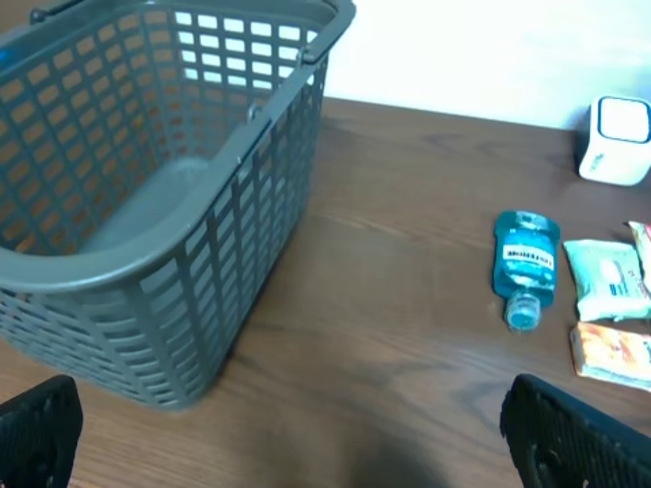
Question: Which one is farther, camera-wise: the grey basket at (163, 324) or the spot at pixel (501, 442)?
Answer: The spot at pixel (501, 442)

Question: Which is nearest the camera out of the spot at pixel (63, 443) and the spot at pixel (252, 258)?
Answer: The spot at pixel (63, 443)

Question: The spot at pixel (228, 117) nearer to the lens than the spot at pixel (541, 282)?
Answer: No

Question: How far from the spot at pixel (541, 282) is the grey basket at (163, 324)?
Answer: Approximately 16.6 inches

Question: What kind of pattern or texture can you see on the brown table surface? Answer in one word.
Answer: Woodgrain

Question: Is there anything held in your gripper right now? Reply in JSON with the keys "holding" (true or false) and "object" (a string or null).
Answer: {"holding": false, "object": null}

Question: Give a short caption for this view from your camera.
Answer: Empty basket and small items on a table

